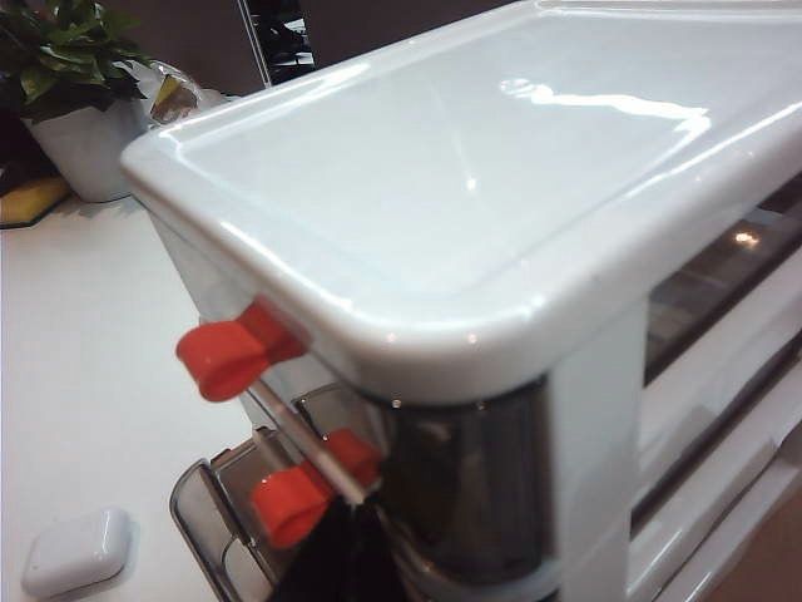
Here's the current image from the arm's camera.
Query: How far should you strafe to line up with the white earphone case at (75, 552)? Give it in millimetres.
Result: left: 182 millimetres
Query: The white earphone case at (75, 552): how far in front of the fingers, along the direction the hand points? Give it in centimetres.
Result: 13.5 centimetres
